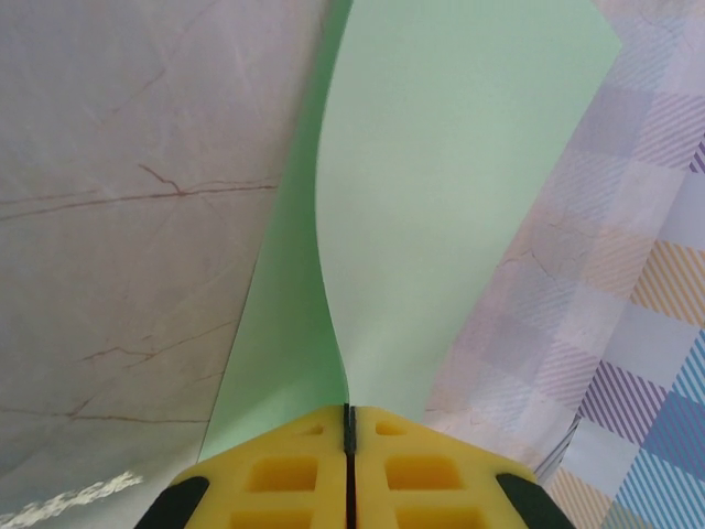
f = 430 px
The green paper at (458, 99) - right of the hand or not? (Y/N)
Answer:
Y
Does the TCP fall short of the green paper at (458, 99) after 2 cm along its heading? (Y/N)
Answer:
Y
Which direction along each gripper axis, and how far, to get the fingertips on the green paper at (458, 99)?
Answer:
right 2.9 cm, then up 6.2 cm, then forward 5.2 cm
